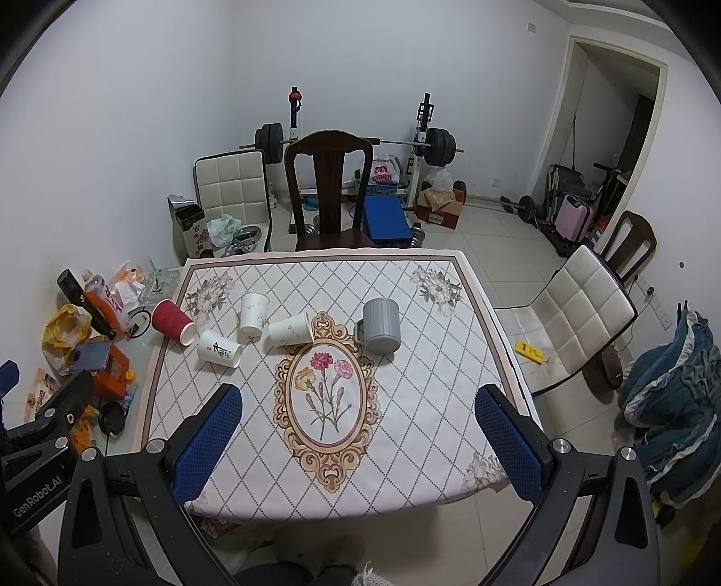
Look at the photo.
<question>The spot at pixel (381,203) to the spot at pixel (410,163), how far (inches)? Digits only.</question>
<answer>24.0</answer>
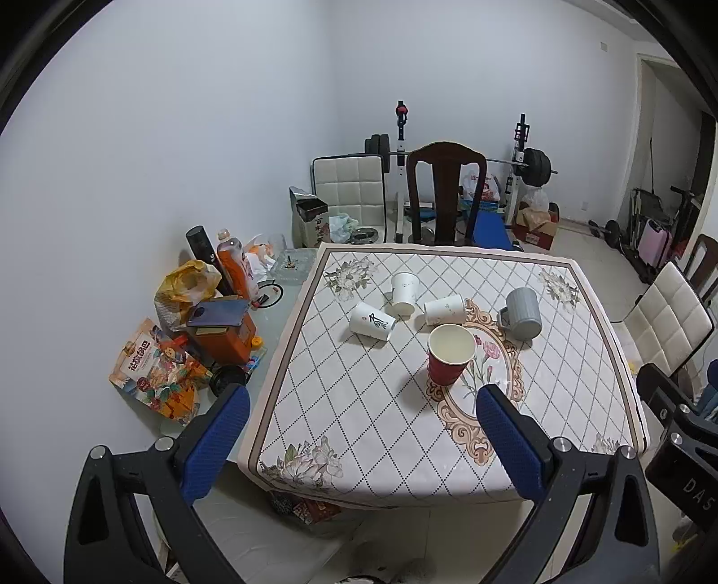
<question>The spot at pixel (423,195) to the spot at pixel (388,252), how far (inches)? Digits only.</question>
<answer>74.1</answer>
